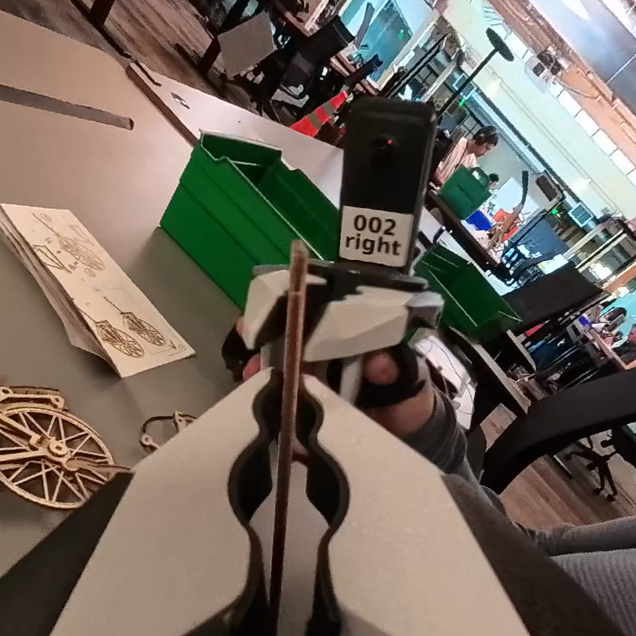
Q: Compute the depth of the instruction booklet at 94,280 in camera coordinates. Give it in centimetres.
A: 40.6 centimeters
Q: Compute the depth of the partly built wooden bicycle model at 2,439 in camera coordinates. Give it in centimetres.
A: 24.3 centimeters
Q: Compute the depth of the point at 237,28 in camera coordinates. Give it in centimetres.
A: 442.1 centimeters
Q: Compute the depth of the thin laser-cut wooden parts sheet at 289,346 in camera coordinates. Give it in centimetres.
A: 12.5 centimeters
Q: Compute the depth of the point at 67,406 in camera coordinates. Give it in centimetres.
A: 29.5 centimeters
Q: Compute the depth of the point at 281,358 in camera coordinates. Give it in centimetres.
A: 21.3 centimeters
